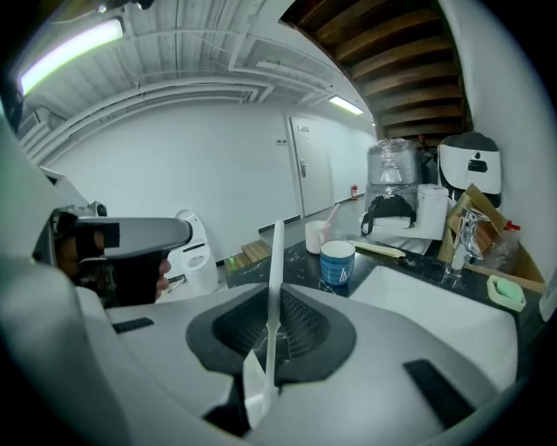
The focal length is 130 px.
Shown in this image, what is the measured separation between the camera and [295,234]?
2.001 m

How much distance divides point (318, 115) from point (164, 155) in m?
3.056

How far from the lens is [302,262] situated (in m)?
0.393

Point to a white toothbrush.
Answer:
(275, 270)

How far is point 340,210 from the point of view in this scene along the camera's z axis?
8.980 ft

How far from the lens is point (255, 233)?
7.253 feet

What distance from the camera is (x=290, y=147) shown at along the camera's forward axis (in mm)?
2226

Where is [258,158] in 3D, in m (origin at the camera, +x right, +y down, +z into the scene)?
(-0.294, -1.001, 2.001)

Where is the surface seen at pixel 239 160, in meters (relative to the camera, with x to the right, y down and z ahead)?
(-0.557, -0.908, 1.876)

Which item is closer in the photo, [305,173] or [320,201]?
[305,173]

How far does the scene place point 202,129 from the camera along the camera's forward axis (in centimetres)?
152.1

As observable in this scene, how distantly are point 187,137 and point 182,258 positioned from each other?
1.636m

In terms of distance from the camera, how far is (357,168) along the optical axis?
3.314m

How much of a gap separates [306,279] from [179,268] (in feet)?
6.828

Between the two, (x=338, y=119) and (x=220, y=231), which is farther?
(x=338, y=119)

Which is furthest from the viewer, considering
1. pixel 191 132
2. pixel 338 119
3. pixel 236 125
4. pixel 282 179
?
pixel 338 119

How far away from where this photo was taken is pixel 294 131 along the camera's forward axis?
2.202 metres

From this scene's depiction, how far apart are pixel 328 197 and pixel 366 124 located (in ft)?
11.020
